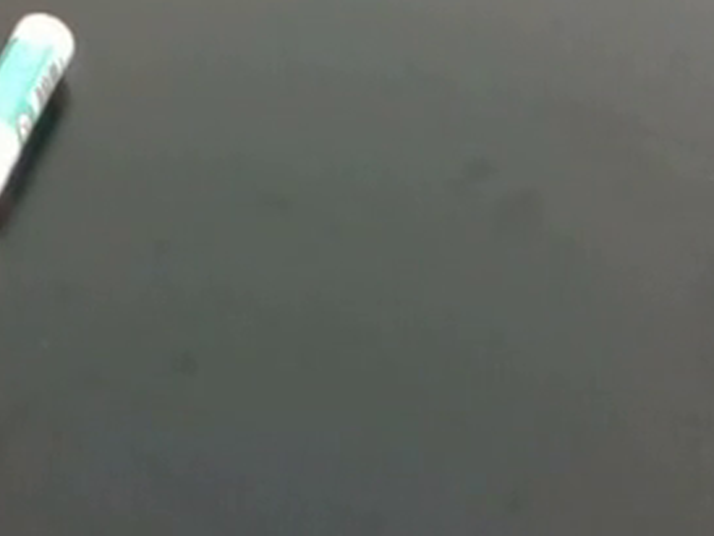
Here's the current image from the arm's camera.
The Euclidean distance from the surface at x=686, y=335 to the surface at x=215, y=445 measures 14 cm.
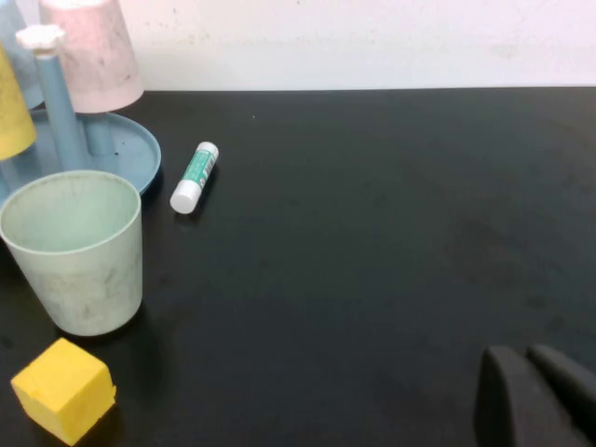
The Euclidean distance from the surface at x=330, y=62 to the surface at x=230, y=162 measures 20 cm.
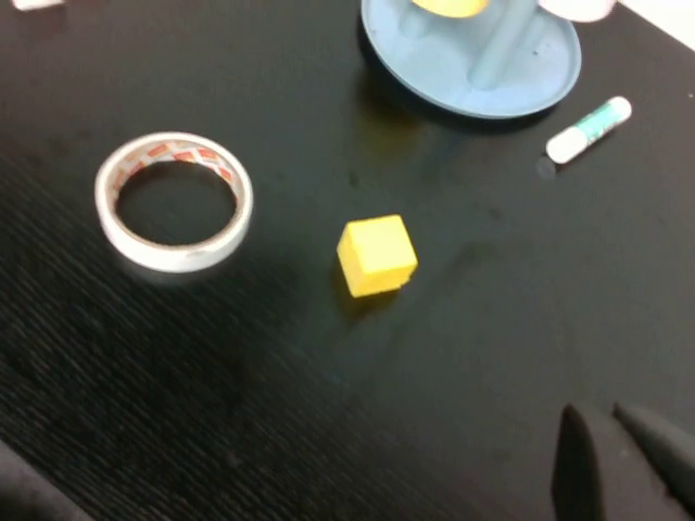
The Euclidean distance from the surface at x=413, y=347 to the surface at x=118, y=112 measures 24 cm.
